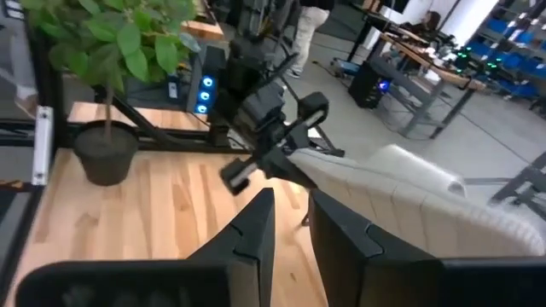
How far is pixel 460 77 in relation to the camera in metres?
3.07

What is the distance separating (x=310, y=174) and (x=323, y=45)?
533.2cm

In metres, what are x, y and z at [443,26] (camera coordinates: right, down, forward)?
(2.367, -1.730, 3.809)

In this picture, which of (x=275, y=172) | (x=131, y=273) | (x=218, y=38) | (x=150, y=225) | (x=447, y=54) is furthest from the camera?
(x=447, y=54)

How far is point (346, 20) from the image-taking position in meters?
4.75

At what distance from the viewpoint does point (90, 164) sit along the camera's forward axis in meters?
0.53

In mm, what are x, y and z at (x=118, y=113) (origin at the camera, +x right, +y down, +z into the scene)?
(-390, -95, 695)

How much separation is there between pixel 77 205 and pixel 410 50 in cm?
378.8

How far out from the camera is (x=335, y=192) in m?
0.31

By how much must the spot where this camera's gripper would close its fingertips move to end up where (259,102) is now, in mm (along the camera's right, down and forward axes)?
(-27, -80, 240)

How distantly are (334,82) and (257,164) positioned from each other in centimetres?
402.6

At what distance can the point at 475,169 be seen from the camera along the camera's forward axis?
317.6cm

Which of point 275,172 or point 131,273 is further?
point 275,172

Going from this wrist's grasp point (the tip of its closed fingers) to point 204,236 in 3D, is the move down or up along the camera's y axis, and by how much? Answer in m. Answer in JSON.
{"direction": "down", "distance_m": 0.154}

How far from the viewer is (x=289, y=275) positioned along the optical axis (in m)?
0.55

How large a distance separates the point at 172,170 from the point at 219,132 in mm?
162

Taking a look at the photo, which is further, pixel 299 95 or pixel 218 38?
pixel 299 95

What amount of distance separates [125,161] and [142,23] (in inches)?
12.03

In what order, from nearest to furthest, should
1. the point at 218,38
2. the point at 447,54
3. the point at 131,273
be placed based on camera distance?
the point at 131,273
the point at 218,38
the point at 447,54

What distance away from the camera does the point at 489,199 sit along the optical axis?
2804 millimetres

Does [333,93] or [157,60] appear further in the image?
[333,93]

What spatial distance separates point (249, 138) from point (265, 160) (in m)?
0.04

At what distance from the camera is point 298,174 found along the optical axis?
35.7 centimetres

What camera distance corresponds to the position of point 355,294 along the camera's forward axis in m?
0.06

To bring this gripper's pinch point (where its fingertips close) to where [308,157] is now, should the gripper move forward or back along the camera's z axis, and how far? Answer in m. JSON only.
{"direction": "forward", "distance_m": 0.234}

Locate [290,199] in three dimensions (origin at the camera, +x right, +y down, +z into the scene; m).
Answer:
(0.046, 0.124, 0.723)

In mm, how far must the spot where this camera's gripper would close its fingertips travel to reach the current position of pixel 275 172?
260
